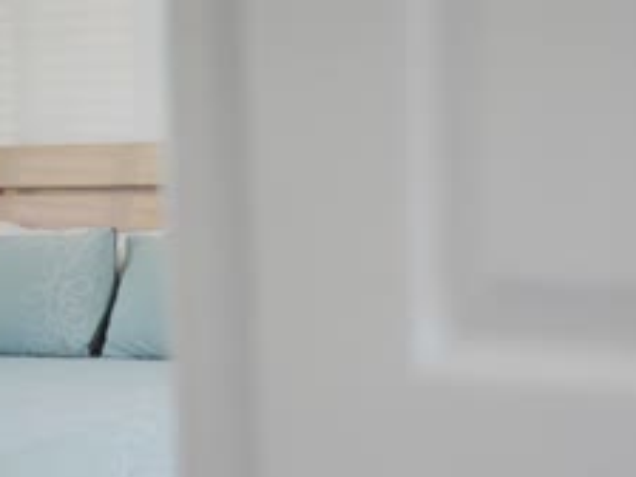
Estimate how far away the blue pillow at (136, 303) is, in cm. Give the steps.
Edges: (138, 233), (137, 359)
Real span ≈ 36.4 cm
Span in pixels = √((138 - 137)² + (359 - 233)²) = 126 px
Focal length ≈ 1270 px
Depth = focal length × real span / span in pixels = 1270 × 36.4 / 126 = 366.9 cm
